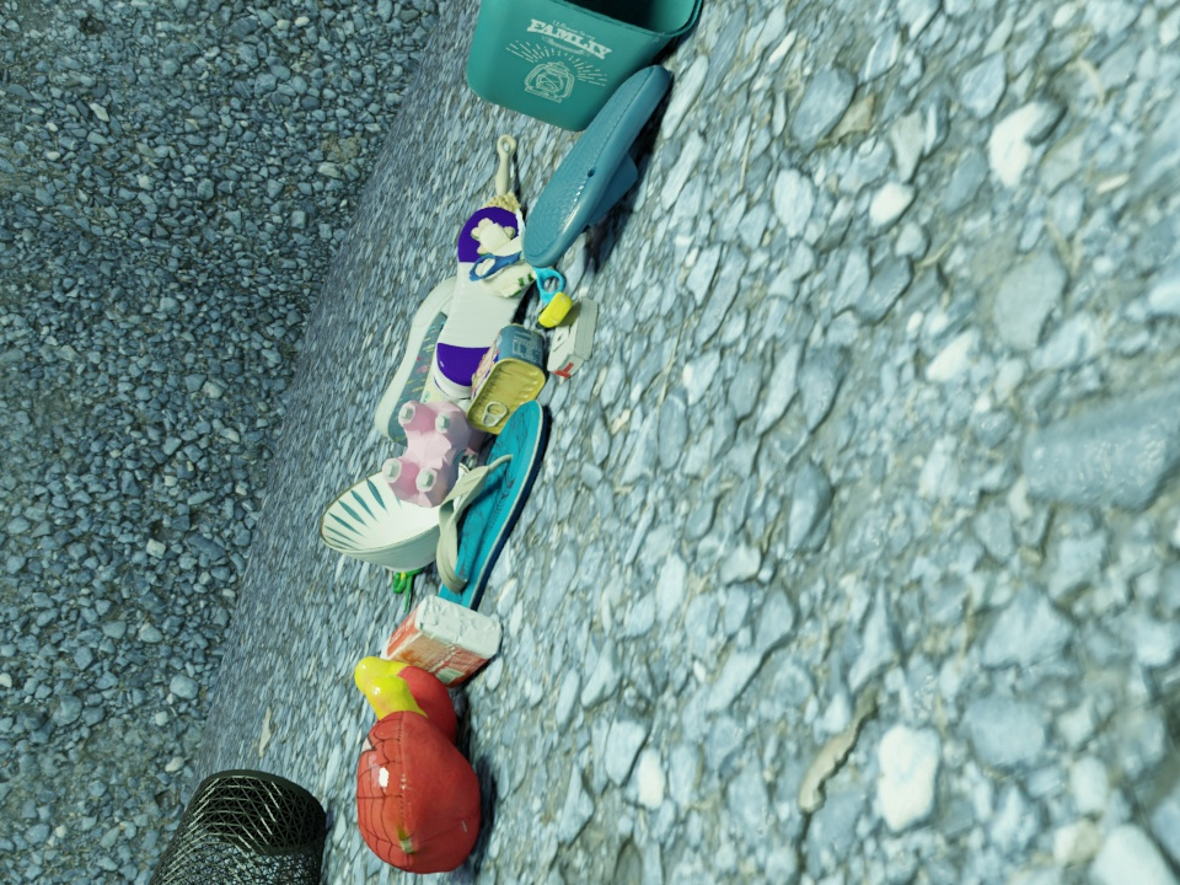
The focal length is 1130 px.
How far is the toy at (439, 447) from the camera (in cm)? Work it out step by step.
Edges: (449, 400), (417, 504)
Actual span across the line of sight ≈ 11.3 cm
Span in the image = √((449 − 417)² + (504 − 400)²) = 109 px
Distance = focal length × actual span ÷ span in the image = 1130 × 11.3 ÷ 109 = 117.1 cm
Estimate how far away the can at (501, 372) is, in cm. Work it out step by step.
Edges: (538, 330), (476, 428)
Actual span across the line of sight ≈ 11.5 cm
Span in the image = √((538 − 476)² + (428 − 330)²) = 116 px
Distance = focal length × actual span ÷ span in the image = 1130 × 11.5 ÷ 116 = 112.0 cm
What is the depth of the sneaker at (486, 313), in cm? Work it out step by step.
Edges: (501, 206), (462, 401)
Actual span across the line of sight ≈ 22.5 cm
Span in the image = √((501 − 462)² + (401 − 206)²) = 199 px
Distance = focal length × actual span ÷ span in the image = 1130 × 22.5 ÷ 199 = 127.8 cm
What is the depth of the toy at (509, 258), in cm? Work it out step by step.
Edges: (472, 235), (561, 288)
Actual span across the line of sight ≈ 11.1 cm
Span in the image = √((561 − 472)² + (288 − 235)²) = 104 px
Distance = focal length × actual span ÷ span in the image = 1130 × 11.1 ÷ 104 = 120.6 cm
